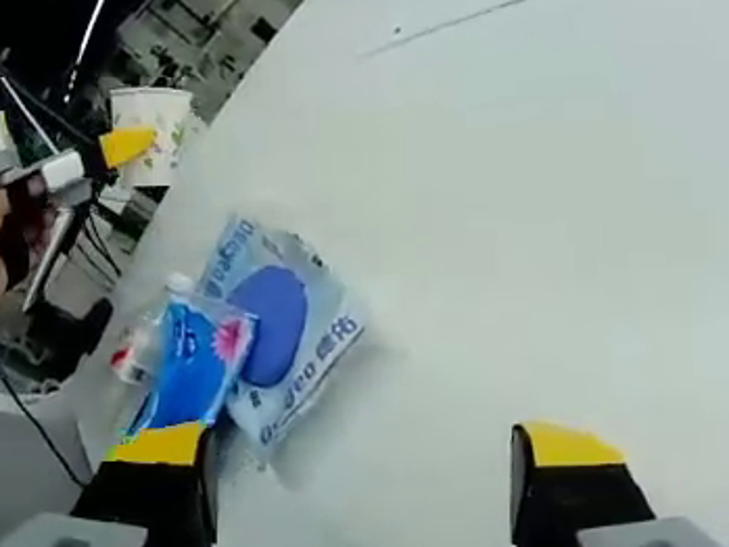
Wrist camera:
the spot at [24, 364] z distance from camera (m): 3.813
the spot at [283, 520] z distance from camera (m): 0.218
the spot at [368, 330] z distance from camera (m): 0.253
